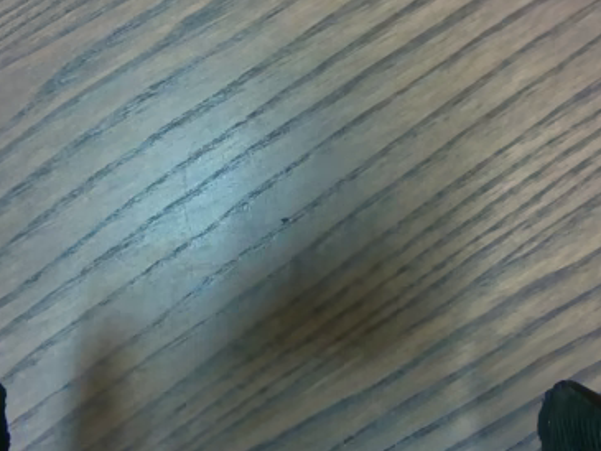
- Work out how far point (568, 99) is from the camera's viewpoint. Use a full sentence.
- Point (568, 99) has a depth from the camera of 15.5 centimeters.
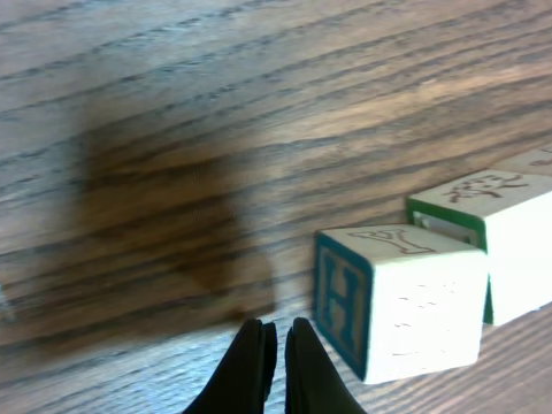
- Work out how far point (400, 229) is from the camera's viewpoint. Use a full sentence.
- Point (400, 229) has a depth from the camera of 10.8 centimeters.
